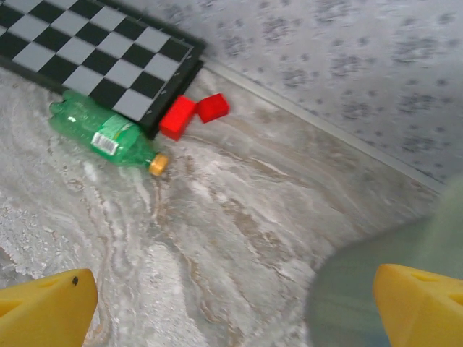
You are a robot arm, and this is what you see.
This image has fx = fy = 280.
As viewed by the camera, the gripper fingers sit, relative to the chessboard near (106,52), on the right.
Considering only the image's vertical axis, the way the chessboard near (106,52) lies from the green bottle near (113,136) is up.
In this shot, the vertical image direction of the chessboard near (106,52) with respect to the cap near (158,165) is up.
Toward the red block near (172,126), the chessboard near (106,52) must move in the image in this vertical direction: down.
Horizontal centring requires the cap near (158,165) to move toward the right.
